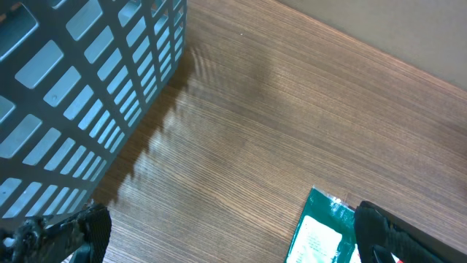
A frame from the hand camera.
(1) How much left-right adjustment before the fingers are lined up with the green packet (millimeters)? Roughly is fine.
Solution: right: 115 millimetres
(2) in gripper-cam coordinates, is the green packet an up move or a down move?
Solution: down
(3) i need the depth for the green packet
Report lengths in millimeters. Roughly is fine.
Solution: 302 millimetres
